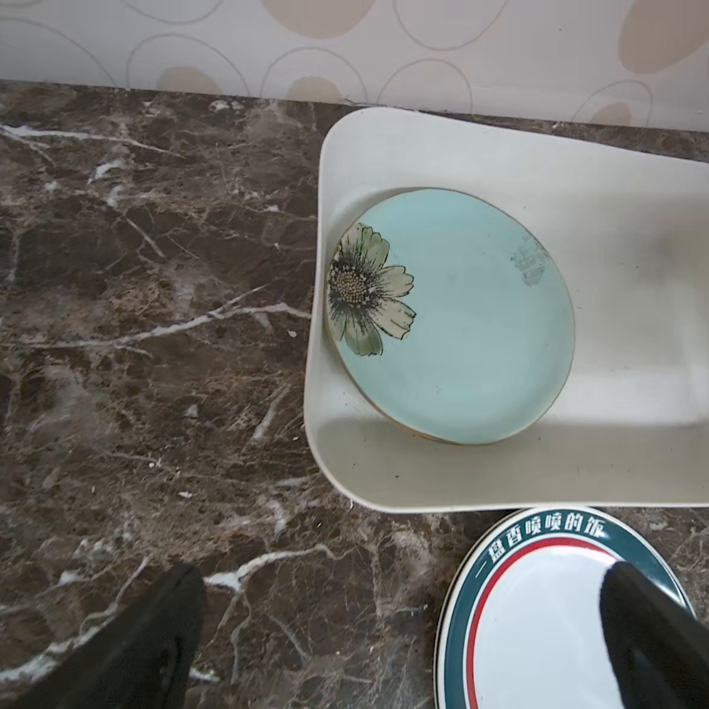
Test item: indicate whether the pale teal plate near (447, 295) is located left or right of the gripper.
From what I can see, right.
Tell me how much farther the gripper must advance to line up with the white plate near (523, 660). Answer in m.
It's 0.08 metres.
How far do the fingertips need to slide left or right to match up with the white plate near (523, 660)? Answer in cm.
8 centimetres right to line up with the white plate near (523, 660).
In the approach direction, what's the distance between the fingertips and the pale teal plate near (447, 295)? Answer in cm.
Approximately 25 centimetres.
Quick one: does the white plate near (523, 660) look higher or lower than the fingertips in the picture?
In the picture, the white plate near (523, 660) appears lower than the fingertips.
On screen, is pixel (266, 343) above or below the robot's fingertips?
In the photo, pixel (266, 343) is above the robot's fingertips.
